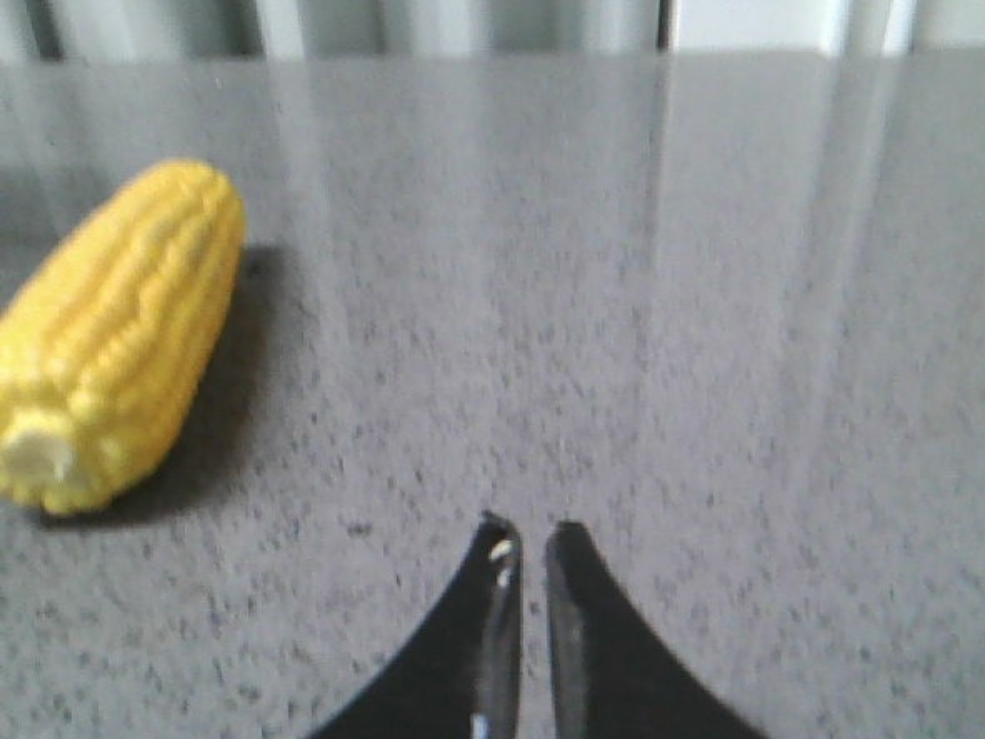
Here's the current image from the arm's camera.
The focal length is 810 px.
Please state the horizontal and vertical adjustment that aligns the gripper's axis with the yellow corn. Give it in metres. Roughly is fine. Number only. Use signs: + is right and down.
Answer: [-0.10, -0.01]
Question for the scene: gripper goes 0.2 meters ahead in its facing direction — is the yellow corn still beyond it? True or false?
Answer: False
